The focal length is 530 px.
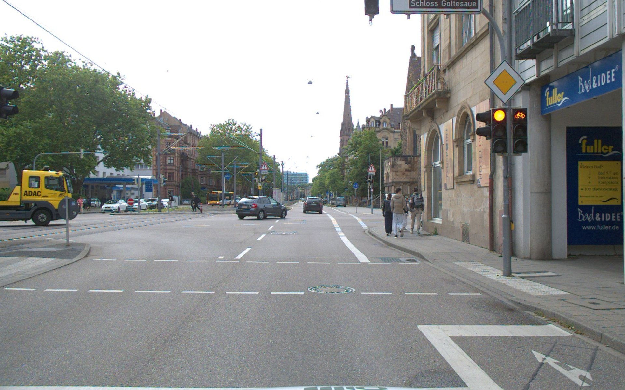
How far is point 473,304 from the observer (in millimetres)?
7446

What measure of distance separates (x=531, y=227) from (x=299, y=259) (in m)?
5.50

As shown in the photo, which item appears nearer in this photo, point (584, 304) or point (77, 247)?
point (584, 304)

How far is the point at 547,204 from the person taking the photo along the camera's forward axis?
1208 cm

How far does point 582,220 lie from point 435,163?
8.54 m

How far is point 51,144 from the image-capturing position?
68.9m

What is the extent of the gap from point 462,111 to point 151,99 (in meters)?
70.9

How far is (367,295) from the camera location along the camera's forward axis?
7950 millimetres

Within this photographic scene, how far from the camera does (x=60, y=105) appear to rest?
75.0 meters

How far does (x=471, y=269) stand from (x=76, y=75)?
212 ft

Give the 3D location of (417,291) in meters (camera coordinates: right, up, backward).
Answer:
(1.58, -1.51, -8.30)

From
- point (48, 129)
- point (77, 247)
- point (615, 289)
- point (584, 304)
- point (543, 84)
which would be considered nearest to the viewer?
point (584, 304)

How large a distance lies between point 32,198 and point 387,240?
17677 millimetres

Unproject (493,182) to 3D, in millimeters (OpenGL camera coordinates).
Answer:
(4530, 241, -13555)

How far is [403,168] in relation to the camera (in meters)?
72.2

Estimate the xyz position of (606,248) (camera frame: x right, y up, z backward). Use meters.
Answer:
(6.95, -1.29, -12.63)

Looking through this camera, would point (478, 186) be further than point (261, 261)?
Yes

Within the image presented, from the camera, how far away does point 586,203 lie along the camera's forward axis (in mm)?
12369

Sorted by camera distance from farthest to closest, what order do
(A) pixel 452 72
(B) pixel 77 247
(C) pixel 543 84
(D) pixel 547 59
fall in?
(A) pixel 452 72 > (B) pixel 77 247 > (C) pixel 543 84 > (D) pixel 547 59

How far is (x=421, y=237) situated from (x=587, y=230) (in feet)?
23.3

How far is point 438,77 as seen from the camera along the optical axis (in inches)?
695

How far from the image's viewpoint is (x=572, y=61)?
11.0 m

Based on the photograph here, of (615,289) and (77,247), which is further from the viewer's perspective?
(77,247)
